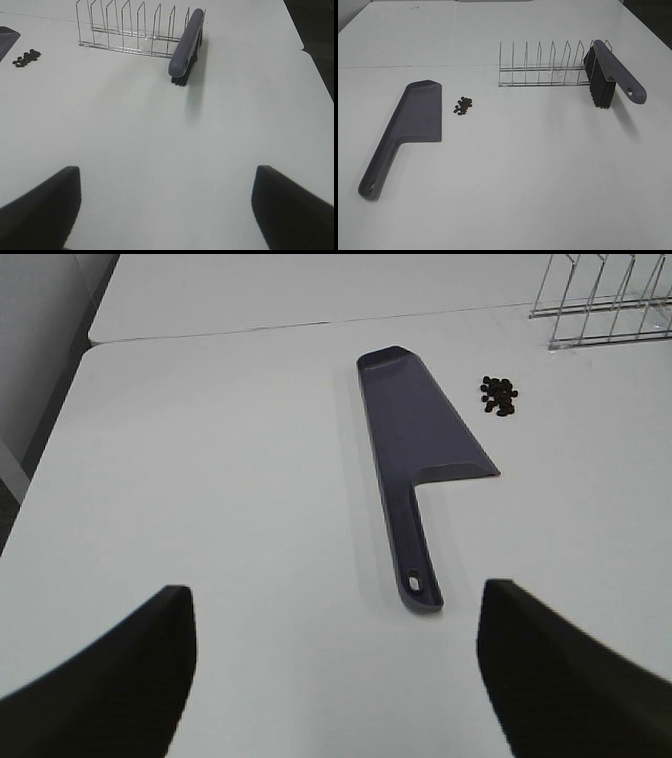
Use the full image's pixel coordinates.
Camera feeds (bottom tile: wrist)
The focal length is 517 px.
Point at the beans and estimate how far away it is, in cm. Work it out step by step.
Location: (500, 395)
Edges: (482, 394), (513, 399)
Size in the image = sqrt((513 - 482)**2 + (399 - 394)**2) = 31 px
Actual size ~ 3.2 cm
Distance = focal length * actual size / size in the image = 517 * 3.2 / 31 = 53.4 cm
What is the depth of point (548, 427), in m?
0.520
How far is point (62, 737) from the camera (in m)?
0.065
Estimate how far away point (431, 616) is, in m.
0.388
